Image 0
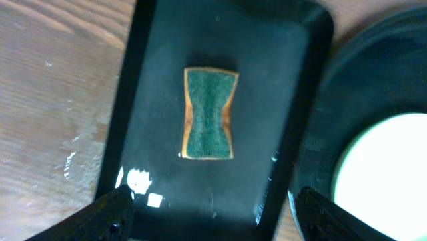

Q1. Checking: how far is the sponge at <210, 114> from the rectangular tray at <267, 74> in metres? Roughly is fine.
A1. They're about 0.08 metres apart.

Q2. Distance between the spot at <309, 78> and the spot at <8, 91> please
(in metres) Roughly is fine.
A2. The distance is about 0.32 metres.

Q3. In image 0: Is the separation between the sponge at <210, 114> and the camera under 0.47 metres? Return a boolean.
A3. true

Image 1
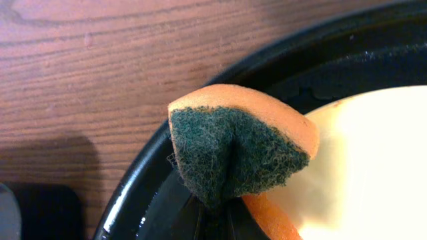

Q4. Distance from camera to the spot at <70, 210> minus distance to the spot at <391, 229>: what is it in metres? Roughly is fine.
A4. About 0.04 metres.

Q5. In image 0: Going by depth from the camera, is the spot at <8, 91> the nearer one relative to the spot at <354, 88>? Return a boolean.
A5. true

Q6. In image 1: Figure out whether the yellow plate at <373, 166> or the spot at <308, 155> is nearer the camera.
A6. The spot at <308, 155> is in front.

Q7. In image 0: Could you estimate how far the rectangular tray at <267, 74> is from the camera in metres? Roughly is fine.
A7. About 0.25 metres.

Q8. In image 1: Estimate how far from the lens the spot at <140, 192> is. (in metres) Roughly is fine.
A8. The depth is 0.12 metres.

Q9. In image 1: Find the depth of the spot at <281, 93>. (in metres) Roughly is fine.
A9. 0.12 metres, roughly.

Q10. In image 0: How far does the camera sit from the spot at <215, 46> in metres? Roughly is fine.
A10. It's 0.24 metres away.

